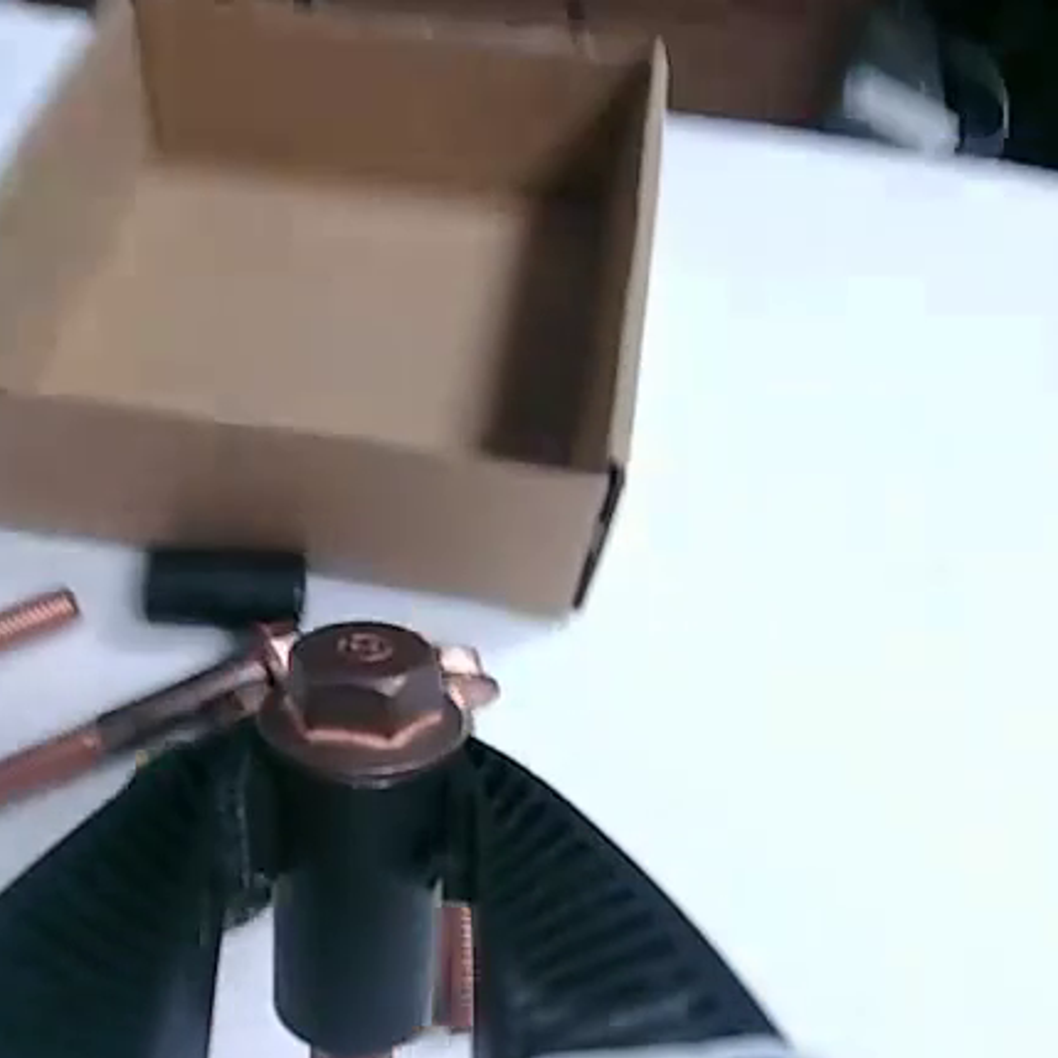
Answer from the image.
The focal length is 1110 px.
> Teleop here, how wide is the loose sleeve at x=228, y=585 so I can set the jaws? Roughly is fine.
about 2 centimeters
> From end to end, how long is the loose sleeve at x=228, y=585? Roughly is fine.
about 4 centimeters
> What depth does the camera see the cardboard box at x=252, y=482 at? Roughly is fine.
about 23 centimeters
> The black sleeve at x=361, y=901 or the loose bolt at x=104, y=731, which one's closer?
the black sleeve
